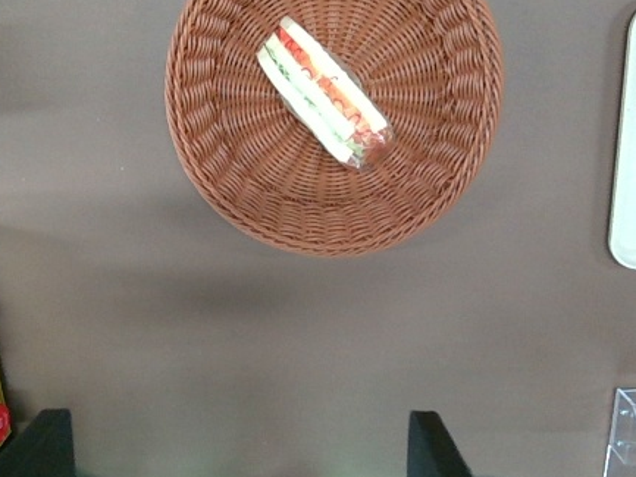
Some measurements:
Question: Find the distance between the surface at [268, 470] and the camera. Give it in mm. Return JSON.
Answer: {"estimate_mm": 684}

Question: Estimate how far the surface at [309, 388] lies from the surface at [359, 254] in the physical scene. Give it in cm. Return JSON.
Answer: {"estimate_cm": 19.5}

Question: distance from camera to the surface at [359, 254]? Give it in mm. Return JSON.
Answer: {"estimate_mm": 541}

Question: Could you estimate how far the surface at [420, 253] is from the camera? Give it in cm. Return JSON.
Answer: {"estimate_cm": 60.0}

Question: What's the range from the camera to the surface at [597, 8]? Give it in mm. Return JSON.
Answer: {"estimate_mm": 530}

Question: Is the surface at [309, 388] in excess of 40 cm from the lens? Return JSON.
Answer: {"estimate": true}

